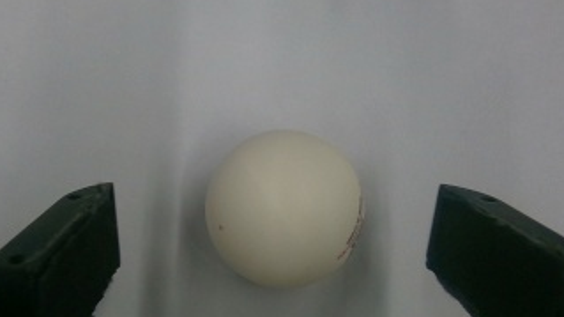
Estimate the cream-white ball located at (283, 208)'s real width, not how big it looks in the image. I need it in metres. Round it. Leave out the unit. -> 0.04
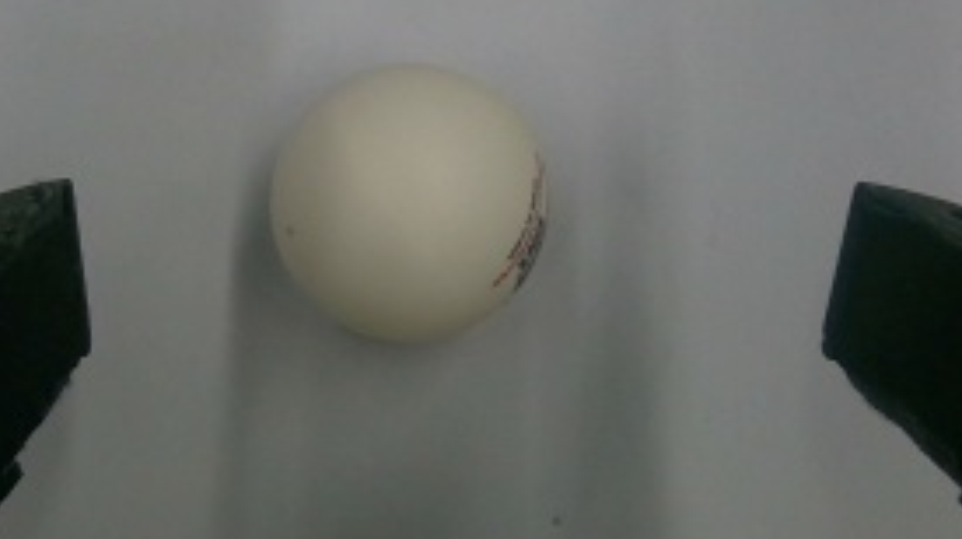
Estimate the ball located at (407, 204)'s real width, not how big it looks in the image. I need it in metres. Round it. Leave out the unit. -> 0.04
